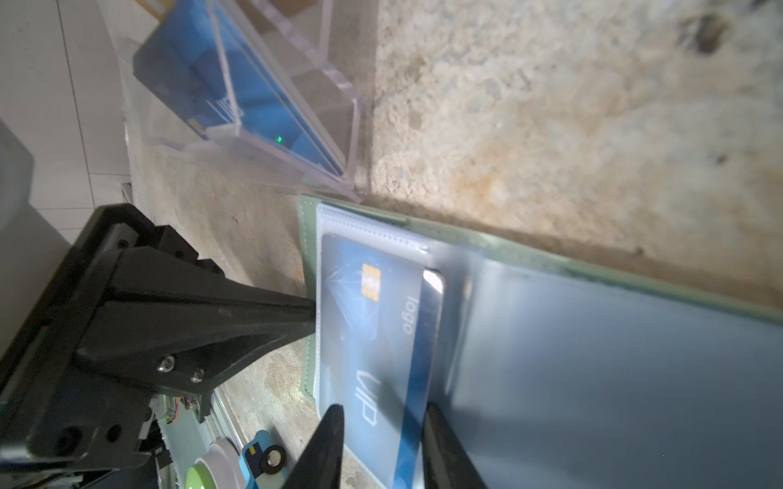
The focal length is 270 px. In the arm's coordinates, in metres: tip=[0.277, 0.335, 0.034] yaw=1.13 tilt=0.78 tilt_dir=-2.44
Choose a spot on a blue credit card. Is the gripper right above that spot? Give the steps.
Blue credit card: pixel (368, 338)
Where the gripper would land: (385, 412)
Offset right in the picture ≈ -0.007 m
Offset up in the picture ≈ 0.024 m
Picture right, in the arm's axes = (cos(yaw), sin(yaw)) = (cos(1.13), sin(1.13)) = (0.427, 0.904)
Picture up, in the arm's axes = (-sin(yaw), cos(yaw)) = (-0.904, 0.427)
Move = offset right × picture right + offset up × picture up = -0.007 × (0.427, 0.904) + 0.024 × (-0.904, 0.427) = (-0.025, 0.004) m
Target = tip + move = (0.277, 0.335) + (-0.025, 0.004) = (0.252, 0.339) m
Length of the move = √((-0.025)² + 0.004²) = 0.025 m
Lined up (within 0.02 m)? 0.025 ≥ 0.02, so no
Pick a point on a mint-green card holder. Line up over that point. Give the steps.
Mint-green card holder: pixel (306, 236)
Where the gripper would land: (385, 412)
Offset right in the picture ≈ -0.059 m
Offset up in the picture ≈ 0.054 m
Picture right, in the arm's axes = (cos(yaw), sin(yaw)) = (cos(1.13), sin(1.13)) = (0.427, 0.904)
Picture up, in the arm's axes = (-sin(yaw), cos(yaw)) = (-0.904, 0.427)
Move = offset right × picture right + offset up × picture up = -0.059 × (0.427, 0.904) + 0.054 × (-0.904, 0.427) = (-0.074, -0.030) m
Target = tip + move = (0.277, 0.335) + (-0.074, -0.030) = (0.203, 0.305) m
Length of the move = √((-0.074)² + (-0.030)²) = 0.080 m
Lined up before moving (within 0.02 m)? 0.080 ≥ 0.02, so no
